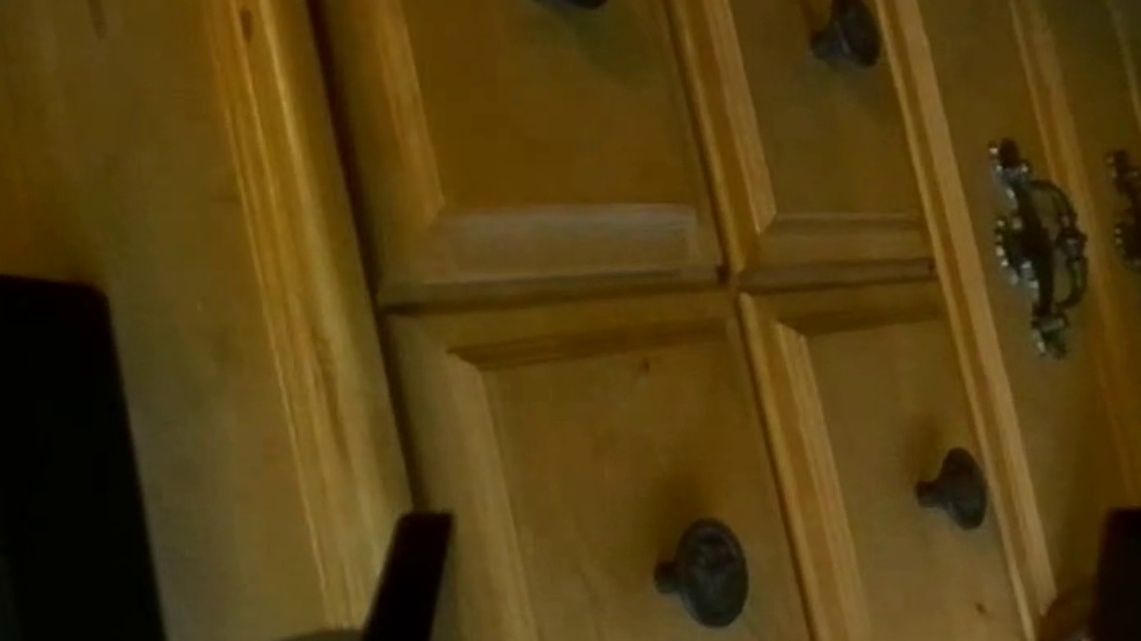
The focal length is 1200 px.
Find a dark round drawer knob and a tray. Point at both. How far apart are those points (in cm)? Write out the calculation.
Dark round drawer knob: pixel (709, 571), depth: about 34.5 cm
Tray: pixel (69, 485), depth: about 32.5 cm
Difference across the image: about 17.8 cm
Depth difference = 34.5 - 32.5 = 2.0 cm
Distance = sqrt(difference across the image^2 + depth difference^2) = sqrt(17.8^2 + 2.0^2) = 17.9 cm
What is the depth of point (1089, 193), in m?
0.637
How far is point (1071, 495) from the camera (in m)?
0.550
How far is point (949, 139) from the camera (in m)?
0.530
